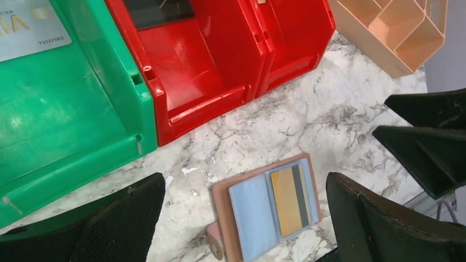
<question>Can you tell me the distance from the gripper's fingers to the thin card at (23,28)? Give it in cm. Round it. Return JSON.</question>
<answer>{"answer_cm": 23}</answer>
<question>Can you tell me the distance from the gripper's fingers to the yellow-gold credit card at (287,178)? Give it in cm. Round it. Return JSON.</question>
<answer>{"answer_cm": 23}</answer>
